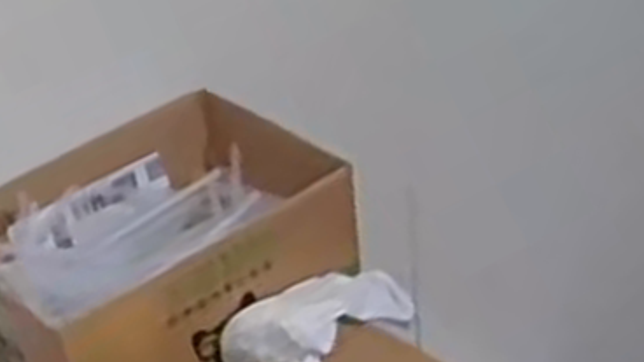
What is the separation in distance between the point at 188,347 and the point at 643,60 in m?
0.825

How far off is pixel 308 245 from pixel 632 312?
83.9 centimetres

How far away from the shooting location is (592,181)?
4.698ft

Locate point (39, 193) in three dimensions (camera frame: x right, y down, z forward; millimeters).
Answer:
(-150, 7, 728)

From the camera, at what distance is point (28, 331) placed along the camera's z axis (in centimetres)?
62.7

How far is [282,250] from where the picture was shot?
693 millimetres

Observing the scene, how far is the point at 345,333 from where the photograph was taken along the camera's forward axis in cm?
70.1

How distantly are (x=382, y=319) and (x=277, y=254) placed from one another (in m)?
0.075

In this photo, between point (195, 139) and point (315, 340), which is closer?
point (315, 340)

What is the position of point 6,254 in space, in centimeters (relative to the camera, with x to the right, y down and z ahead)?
(-16.4, 3.8, 71.4)

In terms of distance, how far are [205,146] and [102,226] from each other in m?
0.078

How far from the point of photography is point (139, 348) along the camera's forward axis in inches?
25.97

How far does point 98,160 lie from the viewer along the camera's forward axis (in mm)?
752

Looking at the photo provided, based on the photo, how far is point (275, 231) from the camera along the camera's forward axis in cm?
68.7

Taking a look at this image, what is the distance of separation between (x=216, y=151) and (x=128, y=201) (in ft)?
0.198

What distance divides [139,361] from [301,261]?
100mm

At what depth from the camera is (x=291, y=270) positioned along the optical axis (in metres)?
0.699

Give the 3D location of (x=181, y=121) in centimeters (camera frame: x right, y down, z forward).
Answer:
(-8.0, -3.4, 78.1)

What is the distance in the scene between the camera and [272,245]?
0.687 m

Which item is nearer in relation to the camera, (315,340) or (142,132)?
(315,340)
